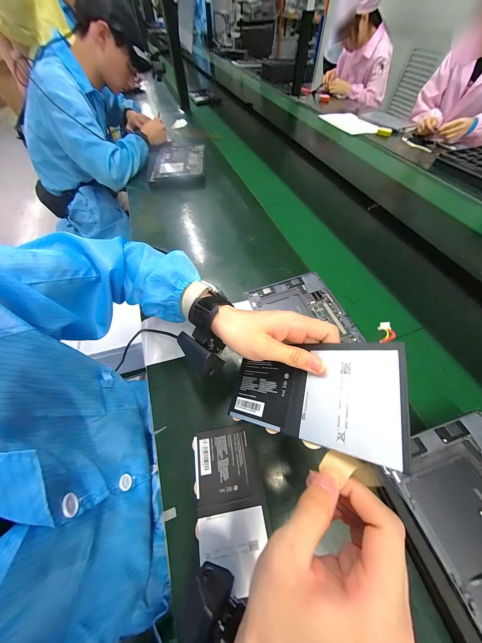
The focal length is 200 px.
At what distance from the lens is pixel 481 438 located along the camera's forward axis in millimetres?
269

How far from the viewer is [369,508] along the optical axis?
13.5cm

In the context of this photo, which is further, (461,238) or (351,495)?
(461,238)

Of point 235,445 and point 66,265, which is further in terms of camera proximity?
point 235,445

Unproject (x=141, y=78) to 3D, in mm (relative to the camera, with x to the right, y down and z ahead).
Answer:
(-664, -1624, 1368)

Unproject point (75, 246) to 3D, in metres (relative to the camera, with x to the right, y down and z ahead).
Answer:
(-0.236, -0.107, 0.292)

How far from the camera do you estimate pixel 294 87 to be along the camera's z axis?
50.24 inches

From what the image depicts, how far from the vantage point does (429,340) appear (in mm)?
384

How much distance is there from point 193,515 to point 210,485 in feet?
0.12

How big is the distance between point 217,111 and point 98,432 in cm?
172.8

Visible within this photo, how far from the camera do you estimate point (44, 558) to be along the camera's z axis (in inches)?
6.63

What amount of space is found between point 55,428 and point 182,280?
222 millimetres

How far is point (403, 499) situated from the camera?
242 mm

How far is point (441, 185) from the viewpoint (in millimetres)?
735

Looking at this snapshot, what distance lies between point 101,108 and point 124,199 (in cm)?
31.9

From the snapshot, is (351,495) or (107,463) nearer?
(351,495)

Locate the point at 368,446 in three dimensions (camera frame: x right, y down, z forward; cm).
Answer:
(9.2, 9.0, 14.8)

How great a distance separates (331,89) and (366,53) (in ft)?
0.94

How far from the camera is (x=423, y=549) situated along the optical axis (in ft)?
0.72

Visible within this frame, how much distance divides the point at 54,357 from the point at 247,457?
274 mm

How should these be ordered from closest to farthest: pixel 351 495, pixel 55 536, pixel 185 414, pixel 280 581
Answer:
1. pixel 280 581
2. pixel 351 495
3. pixel 55 536
4. pixel 185 414

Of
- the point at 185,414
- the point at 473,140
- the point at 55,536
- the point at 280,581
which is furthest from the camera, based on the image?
the point at 473,140

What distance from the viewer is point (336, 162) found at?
3.383 feet
